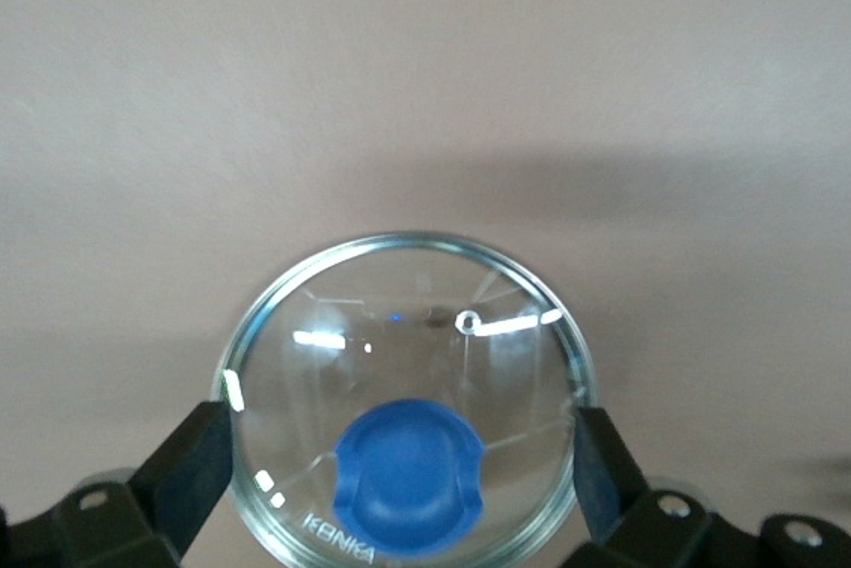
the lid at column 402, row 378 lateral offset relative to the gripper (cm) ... left: 0.7
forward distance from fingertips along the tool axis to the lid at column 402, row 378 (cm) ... 10.0
